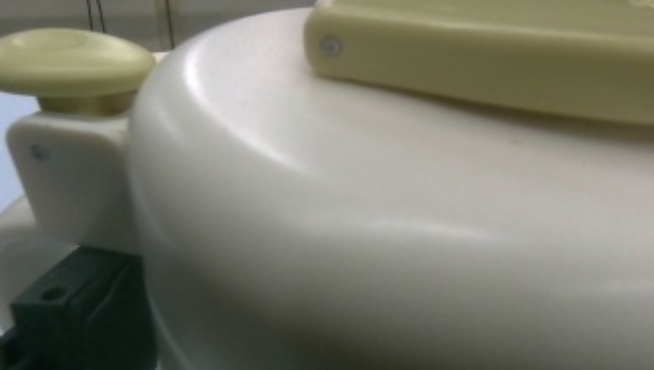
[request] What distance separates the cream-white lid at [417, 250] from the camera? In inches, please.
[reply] 1.7
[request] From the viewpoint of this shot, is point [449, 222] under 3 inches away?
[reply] Yes
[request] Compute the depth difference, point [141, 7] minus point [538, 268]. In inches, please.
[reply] 48.6
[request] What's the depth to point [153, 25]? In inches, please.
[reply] 51.9
